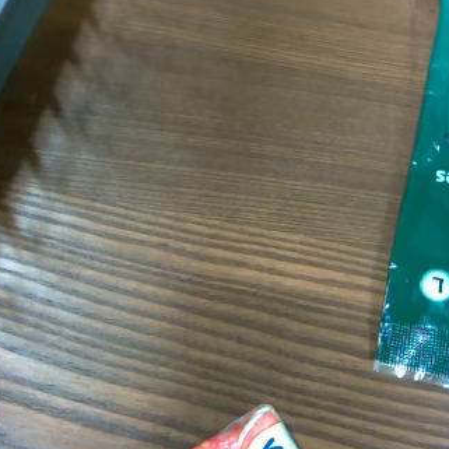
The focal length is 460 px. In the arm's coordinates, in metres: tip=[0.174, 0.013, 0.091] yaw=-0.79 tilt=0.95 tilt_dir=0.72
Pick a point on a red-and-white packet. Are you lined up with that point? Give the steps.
Red-and-white packet: at (255, 446)
Where the gripper would land if it went straight down: (226, 422)
Gap right in the picture ≈ 0.011 m
Gap up in the picture ≈ -0.010 m
Picture right, in the arm's axes = (cos(yaw), sin(yaw)) = (cos(-0.79), sin(-0.79)) = (0.704, -0.710)
Picture up, in the arm's axes = (-sin(yaw), cos(yaw)) = (0.710, 0.704)
Move = gap right × picture right + gap up × picture up = 0.011 × (0.704, -0.710) + (-0.010) × (0.710, 0.704) = (0.001, -0.015) m
New position = tip + move = (0.174, 0.013) + (0.001, -0.015) = (0.175, -0.002) m
Length of the move = √(0.001² + (-0.015)²) = 0.015 m
Lined up (within 0.02 m)? 0.015 < 0.02, so yes
